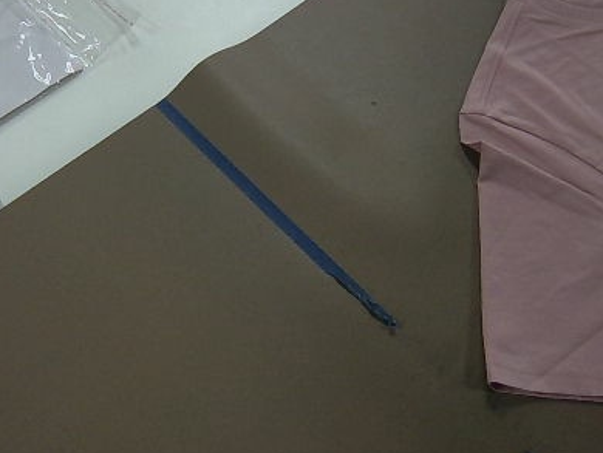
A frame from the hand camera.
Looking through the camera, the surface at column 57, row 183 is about 21 in away.
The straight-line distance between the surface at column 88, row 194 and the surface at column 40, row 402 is 6 in.
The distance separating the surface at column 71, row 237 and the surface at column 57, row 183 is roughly 2 in.
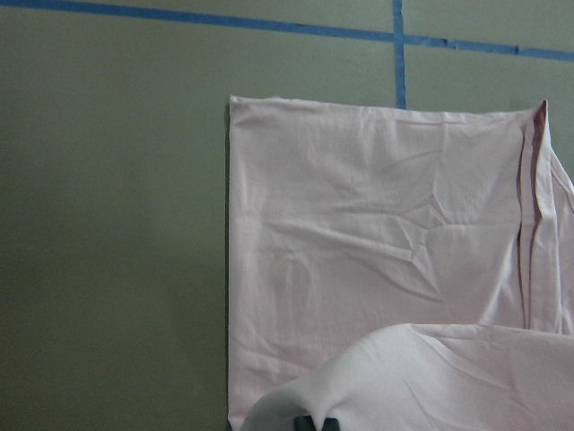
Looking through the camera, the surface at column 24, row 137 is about 14 in away.
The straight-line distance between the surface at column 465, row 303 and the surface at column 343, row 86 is 9 in.
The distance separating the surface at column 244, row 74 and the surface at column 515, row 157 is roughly 11 in.
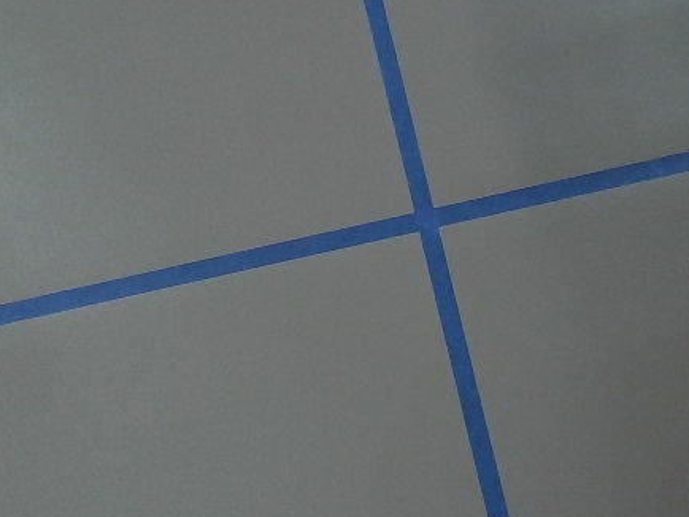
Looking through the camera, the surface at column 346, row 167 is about 15 in away.
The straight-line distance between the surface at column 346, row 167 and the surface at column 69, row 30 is 7 in.
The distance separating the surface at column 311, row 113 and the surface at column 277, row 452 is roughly 7 in.
